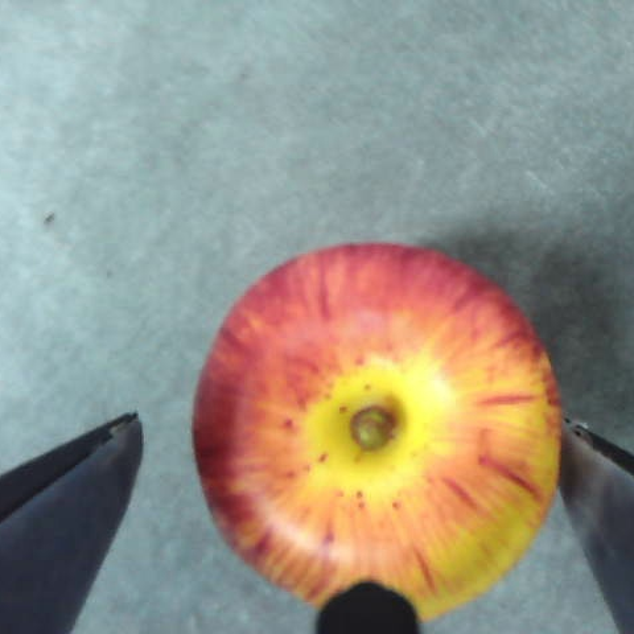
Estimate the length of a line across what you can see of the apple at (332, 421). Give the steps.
Real size ≈ 6.1 cm
Endpoints: (194, 405), (558, 449)
Apparent size = sqrt((558 - 194)^2 + (449 - 405)^2) = 367 px
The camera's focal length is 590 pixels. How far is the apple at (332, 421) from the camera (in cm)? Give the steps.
Distance from the camera = focal length * real size / apparent size = 590 * 6.1 / 367 = 9.8 cm
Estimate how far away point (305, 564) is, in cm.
9.6
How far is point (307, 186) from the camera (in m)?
0.164
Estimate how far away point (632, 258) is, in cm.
14.4
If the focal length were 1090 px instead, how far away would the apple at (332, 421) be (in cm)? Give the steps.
Distance from the camera = focal length * real size / apparent size = 1090 * 6.1 / 367 = 18.1 cm
